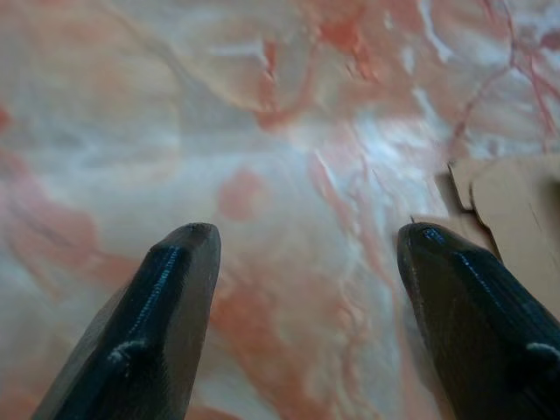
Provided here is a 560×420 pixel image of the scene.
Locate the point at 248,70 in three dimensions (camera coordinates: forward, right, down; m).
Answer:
(0.214, -0.022, -0.083)

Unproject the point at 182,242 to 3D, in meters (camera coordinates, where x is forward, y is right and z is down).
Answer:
(0.082, -0.024, 0.008)

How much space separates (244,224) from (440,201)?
101 millimetres

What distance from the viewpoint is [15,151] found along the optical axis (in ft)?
0.557

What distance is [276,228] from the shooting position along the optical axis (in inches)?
6.55

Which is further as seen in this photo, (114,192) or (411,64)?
(411,64)

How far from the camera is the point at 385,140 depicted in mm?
200

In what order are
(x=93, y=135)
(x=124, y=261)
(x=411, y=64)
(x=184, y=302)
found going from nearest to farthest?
(x=184, y=302) → (x=124, y=261) → (x=93, y=135) → (x=411, y=64)

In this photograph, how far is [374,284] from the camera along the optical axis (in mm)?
158

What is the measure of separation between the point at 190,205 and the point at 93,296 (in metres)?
0.055

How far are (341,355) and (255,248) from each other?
5.7 cm

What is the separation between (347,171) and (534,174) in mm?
106

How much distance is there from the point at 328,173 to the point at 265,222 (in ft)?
0.144

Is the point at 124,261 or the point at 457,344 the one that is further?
the point at 124,261

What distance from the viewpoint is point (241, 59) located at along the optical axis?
0.217m

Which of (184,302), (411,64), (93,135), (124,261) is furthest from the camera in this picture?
(411,64)

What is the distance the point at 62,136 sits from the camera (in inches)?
6.95

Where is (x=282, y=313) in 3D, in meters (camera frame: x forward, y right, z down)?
(0.148, -0.001, 0.044)

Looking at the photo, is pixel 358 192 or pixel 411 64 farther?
pixel 411 64

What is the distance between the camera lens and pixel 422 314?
88 mm

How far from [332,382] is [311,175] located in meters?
0.096

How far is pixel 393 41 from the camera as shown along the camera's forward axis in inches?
9.55

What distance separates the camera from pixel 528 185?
0.633 feet
